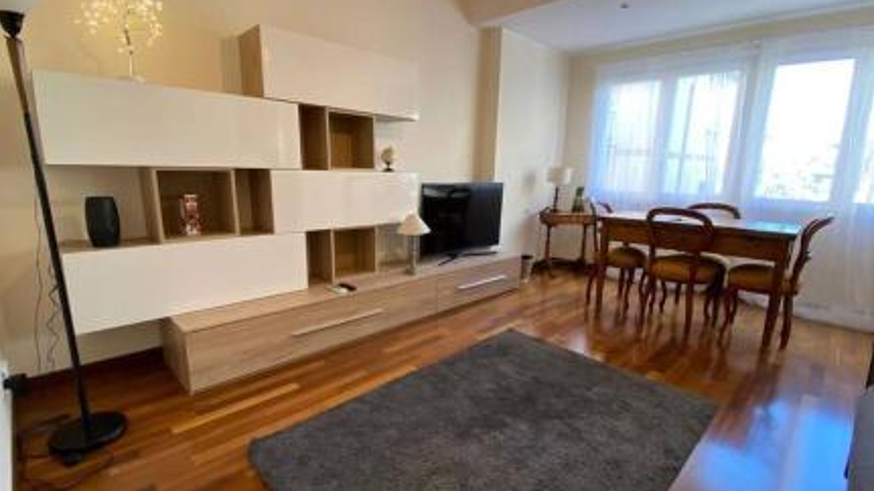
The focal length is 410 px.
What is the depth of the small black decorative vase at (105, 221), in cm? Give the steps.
Opposite edges: (99, 195), (105, 248)
Physical span ≈ 25.1 cm
Apparent span = √((105 − 99)² + (248 − 195)²) = 53 px
Distance = focal length × physical span ÷ apparent span = 410 × 25.1 ÷ 53 = 194.2 cm
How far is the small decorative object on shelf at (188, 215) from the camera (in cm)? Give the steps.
Opposite edges: (187, 193), (192, 236)
Physical span ≈ 24.2 cm
Apparent span = √((192 − 187)² + (236 − 193)²) = 43 px
Distance = focal length × physical span ÷ apparent span = 410 × 24.2 ÷ 43 = 230.7 cm
